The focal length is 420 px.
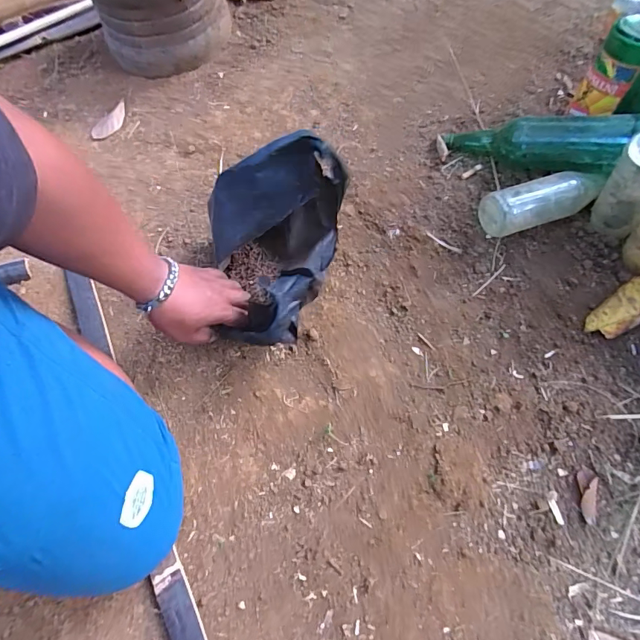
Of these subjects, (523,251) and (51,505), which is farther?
(523,251)

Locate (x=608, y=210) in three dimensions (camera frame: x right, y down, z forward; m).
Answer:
(0.369, -0.140, 0.544)

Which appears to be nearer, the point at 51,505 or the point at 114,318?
the point at 51,505

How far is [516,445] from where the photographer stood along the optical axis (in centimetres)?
52.9

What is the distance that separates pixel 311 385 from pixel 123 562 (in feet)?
0.900

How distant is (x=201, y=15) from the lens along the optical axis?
72.9 cm

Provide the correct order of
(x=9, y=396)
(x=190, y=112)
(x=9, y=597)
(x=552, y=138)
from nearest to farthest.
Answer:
1. (x=9, y=396)
2. (x=9, y=597)
3. (x=552, y=138)
4. (x=190, y=112)

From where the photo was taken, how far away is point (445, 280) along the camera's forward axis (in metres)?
0.604

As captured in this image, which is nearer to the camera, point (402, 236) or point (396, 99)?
point (402, 236)

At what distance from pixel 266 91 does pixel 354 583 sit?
79.6 cm

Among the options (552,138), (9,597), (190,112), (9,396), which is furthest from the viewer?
(190,112)

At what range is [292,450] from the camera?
0.536 meters

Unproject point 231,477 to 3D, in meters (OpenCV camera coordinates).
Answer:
(-0.109, 0.192, 0.527)

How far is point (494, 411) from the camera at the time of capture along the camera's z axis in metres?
0.538

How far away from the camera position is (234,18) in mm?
856

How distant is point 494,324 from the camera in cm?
57.8

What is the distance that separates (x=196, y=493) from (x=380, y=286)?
36.6cm

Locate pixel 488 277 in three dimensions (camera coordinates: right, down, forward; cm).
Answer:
(23.7, -6.0, 59.9)

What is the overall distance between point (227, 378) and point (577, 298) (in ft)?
1.588

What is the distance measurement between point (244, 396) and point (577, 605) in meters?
0.434

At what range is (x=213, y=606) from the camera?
48.1cm

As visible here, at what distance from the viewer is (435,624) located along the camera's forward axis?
0.466 meters

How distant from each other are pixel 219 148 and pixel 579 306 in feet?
2.037
